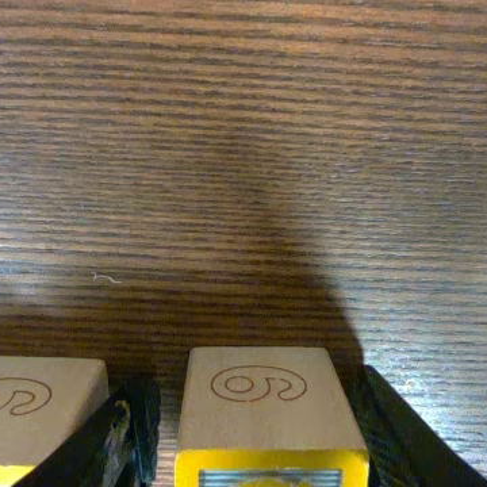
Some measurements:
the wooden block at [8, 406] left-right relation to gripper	Left.
